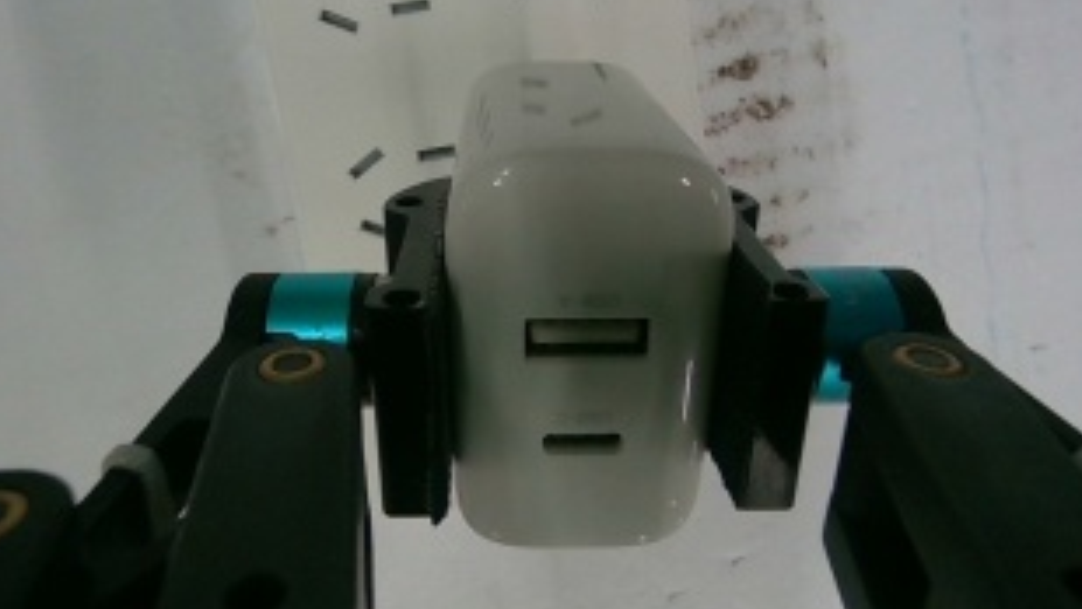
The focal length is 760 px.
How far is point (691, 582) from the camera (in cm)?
20.4
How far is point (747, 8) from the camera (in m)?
0.18
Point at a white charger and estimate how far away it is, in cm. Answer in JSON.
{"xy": [590, 208], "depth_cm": 8.3}
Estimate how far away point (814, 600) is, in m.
0.21
